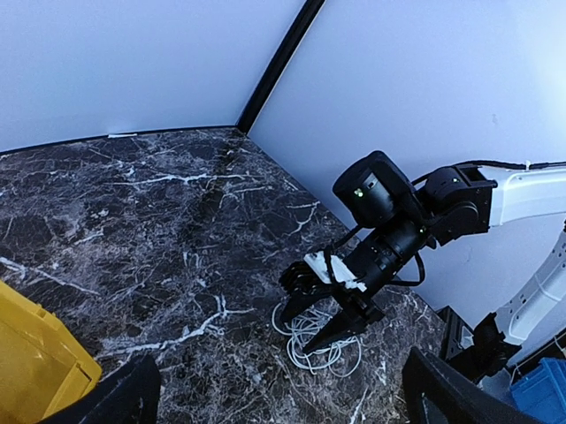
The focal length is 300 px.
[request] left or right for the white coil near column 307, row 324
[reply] right
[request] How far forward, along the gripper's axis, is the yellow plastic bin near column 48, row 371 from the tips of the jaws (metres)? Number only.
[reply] 0.056
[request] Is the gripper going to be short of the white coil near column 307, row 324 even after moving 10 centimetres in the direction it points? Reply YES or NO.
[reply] YES
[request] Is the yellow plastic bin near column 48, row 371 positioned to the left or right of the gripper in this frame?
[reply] left
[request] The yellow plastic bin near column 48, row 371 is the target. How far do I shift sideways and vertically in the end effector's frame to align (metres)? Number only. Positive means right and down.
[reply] -0.210, 0.124
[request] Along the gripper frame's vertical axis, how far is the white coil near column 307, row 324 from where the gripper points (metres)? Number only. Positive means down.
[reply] 0.219
